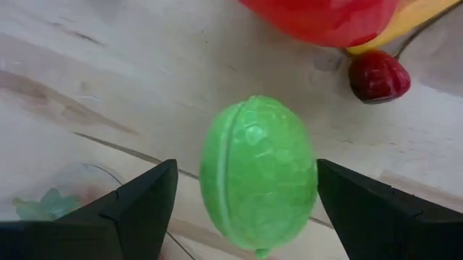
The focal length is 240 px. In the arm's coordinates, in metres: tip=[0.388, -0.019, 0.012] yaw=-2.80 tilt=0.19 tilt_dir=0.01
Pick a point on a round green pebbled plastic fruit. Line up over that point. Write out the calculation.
Round green pebbled plastic fruit: at (258, 175)
Spot straight below the gripper: (253, 167)
Gap right in the image ≈ 0.003 m
Gap up in the image ≈ 0.008 m (measured parallel to the ground, though from here the point appears below the landing spot)
Image right, in the arm's axes = (cos(yaw), sin(yaw)) = (cos(-2.80), sin(-2.80)) = (-0.942, -0.335)
Image up, in the arm's axes = (-sin(yaw), cos(yaw)) = (0.335, -0.942)
Move = gap right × image right + gap up × image up = 0.003 × (-0.942, -0.335) + 0.008 × (0.335, -0.942) = (0.000, -0.009) m
New position = tip + move = (0.388, -0.019) + (0.000, -0.009) = (0.388, -0.028) m
Distance to move = √(0.000² + (-0.009)²) = 0.009 m
Lined up to begin with (within 0.02 m)? 0.009 < 0.02, so yes
